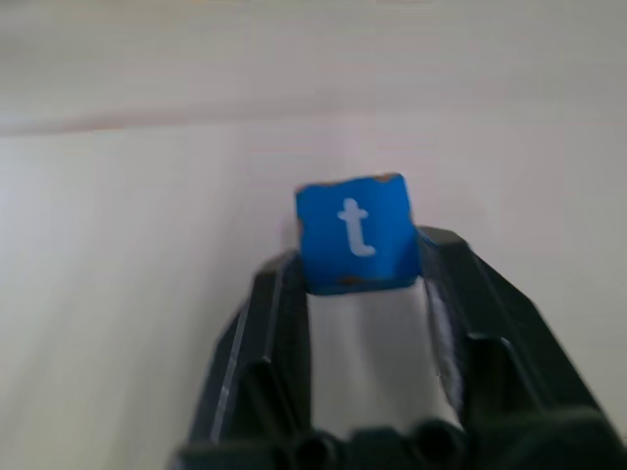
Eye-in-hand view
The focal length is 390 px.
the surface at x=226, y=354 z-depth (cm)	7
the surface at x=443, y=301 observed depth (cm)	7
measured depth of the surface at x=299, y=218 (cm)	11
